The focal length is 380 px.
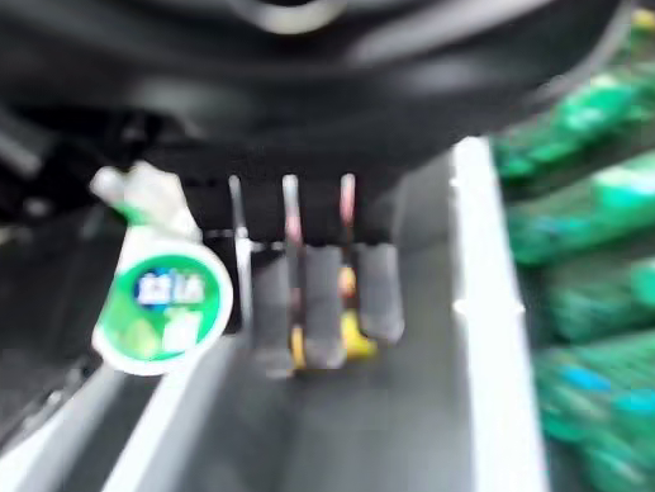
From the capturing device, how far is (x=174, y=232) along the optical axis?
13.7 cm

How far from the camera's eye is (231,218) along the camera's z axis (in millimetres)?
128

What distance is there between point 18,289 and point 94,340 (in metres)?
0.03

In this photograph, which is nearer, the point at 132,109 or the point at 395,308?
the point at 132,109

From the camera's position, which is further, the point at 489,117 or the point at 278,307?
the point at 278,307

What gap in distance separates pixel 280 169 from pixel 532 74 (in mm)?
48

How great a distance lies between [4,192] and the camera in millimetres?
56

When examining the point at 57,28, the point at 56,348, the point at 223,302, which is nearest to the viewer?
the point at 57,28

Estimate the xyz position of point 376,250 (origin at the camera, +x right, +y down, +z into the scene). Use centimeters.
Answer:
(1.6, 0.1, 13.7)

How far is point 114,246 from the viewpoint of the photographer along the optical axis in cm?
7.8

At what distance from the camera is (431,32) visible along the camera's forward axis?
0.152 feet

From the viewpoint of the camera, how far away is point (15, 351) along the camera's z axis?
7.0 cm

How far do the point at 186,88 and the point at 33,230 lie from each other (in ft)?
0.12

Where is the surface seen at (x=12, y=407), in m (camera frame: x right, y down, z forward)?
(-0.068, 0.035, 0.076)

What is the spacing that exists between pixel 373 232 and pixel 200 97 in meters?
0.09

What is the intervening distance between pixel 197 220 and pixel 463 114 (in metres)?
0.09

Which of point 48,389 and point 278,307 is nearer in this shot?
point 48,389

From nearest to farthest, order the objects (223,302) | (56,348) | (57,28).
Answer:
(57,28) < (56,348) < (223,302)

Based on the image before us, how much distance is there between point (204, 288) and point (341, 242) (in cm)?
5.1

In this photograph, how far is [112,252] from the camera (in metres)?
0.08

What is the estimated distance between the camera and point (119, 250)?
0.265 feet

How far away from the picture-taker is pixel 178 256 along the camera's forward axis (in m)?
0.12

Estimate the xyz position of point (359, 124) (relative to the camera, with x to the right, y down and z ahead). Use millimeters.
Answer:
(4, -18, 57)
